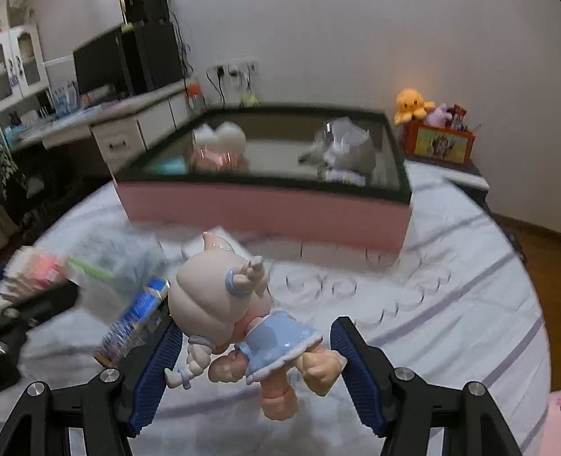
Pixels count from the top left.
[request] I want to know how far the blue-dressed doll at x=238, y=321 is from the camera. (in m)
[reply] 0.095 m.
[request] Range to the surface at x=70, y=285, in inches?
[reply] 4.4 in.
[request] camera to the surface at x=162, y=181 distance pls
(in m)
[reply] 0.225 m.
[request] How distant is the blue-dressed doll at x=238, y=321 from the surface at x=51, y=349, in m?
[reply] 0.173 m.
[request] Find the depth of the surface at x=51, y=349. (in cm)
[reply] 13.8 cm.
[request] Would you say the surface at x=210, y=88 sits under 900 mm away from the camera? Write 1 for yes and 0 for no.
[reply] 0
